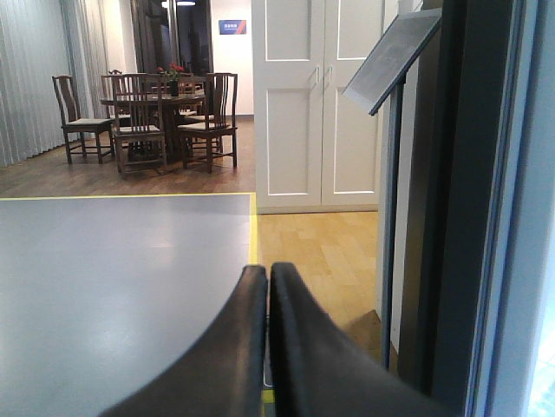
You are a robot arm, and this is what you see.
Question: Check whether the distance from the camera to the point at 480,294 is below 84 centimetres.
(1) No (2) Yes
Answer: (2)

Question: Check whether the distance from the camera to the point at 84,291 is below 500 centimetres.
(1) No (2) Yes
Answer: (2)

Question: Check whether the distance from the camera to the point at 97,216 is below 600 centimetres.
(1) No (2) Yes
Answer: (2)

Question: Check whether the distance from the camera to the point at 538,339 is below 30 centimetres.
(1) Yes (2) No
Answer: (2)

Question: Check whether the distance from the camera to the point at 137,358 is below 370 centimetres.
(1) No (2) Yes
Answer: (2)

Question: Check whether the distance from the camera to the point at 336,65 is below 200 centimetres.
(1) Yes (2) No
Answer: (2)

